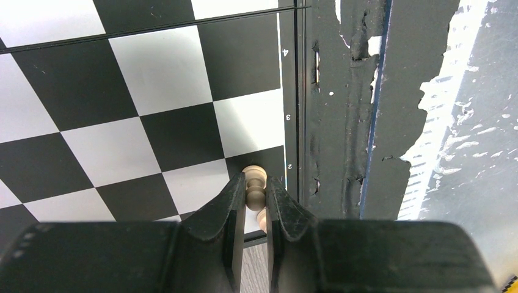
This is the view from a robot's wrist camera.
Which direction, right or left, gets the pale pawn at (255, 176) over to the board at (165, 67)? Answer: left
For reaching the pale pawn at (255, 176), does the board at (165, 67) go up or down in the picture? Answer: down
